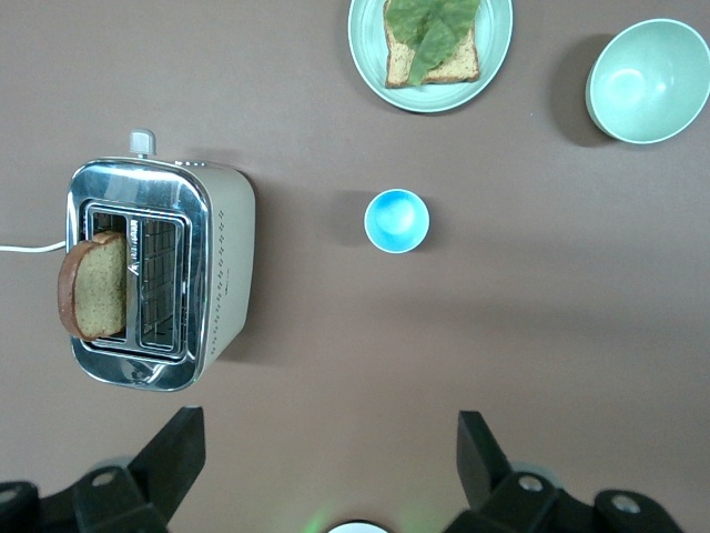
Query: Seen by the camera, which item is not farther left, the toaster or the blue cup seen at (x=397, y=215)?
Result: the blue cup
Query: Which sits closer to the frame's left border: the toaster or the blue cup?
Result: the toaster
